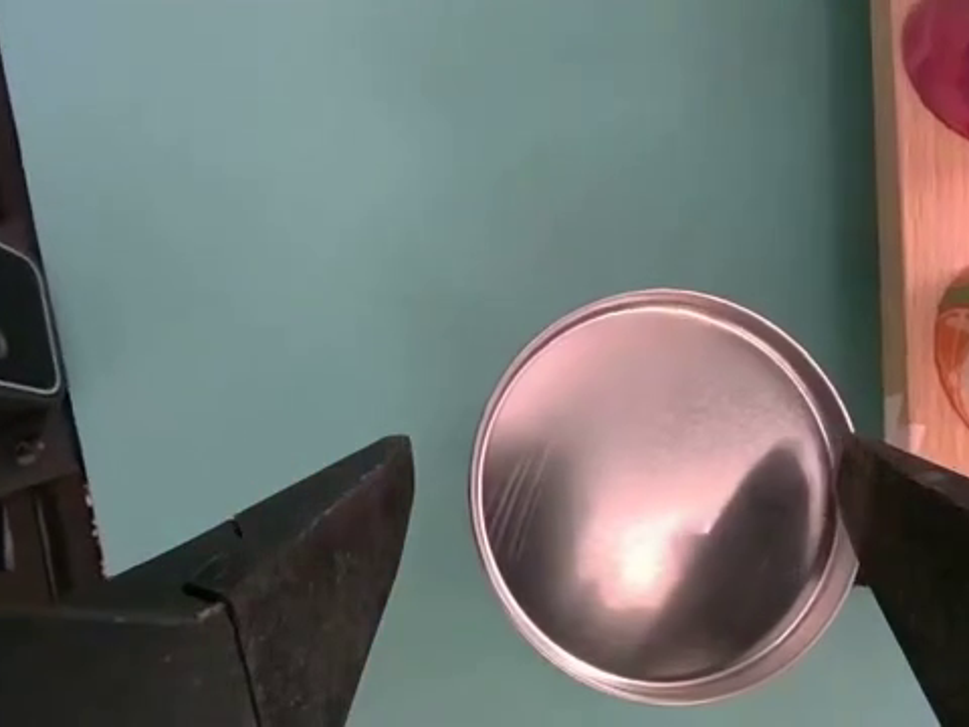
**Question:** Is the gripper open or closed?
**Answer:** The gripper is open, with its two dark jaws spread apart.

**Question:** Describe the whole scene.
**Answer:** A wrist camera looks down at a plain blue-green surface, with two dark gripper jaws reaching in from the lower corners. Between them is a round, shiny metal object with a raised rim. A strip of light wood with reddish and orange shapes on it runs along the right edge, and dark equipment shows at the left edge.

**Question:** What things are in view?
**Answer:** In view are a round shiny metal object, two dark gripper jaws, a blue-green surface, a light wooden piece with reddish and orange shapes, and some dark equipment.

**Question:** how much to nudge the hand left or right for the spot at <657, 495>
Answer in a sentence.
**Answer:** It's 0.3 cm right.

